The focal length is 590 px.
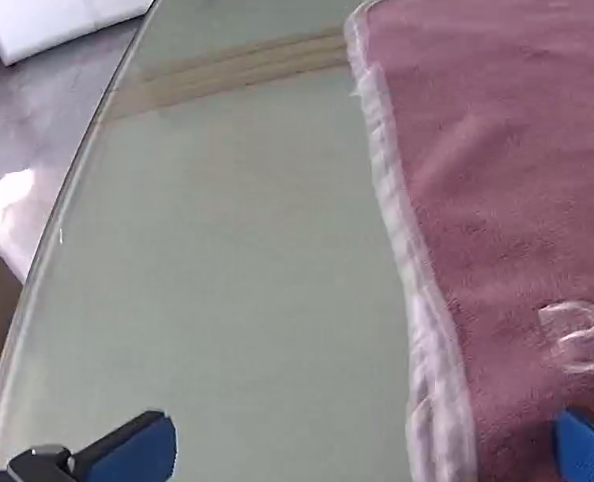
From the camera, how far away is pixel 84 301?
0.239m

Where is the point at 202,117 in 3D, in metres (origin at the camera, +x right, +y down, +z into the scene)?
(-0.052, -0.067, 0.313)

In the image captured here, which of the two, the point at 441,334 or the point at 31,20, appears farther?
the point at 31,20

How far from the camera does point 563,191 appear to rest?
0.669 feet

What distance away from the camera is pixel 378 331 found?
192 mm

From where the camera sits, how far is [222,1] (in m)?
0.430

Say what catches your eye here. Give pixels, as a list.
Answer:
- pale green glass dining table (234, 220)

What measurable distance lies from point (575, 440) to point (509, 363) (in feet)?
0.136

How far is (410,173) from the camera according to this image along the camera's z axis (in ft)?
0.749

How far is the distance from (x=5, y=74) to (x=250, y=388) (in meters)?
2.098

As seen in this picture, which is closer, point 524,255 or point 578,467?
point 578,467

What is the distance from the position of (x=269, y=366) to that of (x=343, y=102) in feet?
0.487

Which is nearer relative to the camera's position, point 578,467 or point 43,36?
point 578,467

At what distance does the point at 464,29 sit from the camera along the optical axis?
11.84 inches

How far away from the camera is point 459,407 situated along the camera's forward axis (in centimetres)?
15.7

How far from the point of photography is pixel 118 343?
0.218 m

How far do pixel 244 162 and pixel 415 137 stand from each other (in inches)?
3.18

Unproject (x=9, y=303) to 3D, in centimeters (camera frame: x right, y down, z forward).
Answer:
(-45.6, 9.2, 85.4)
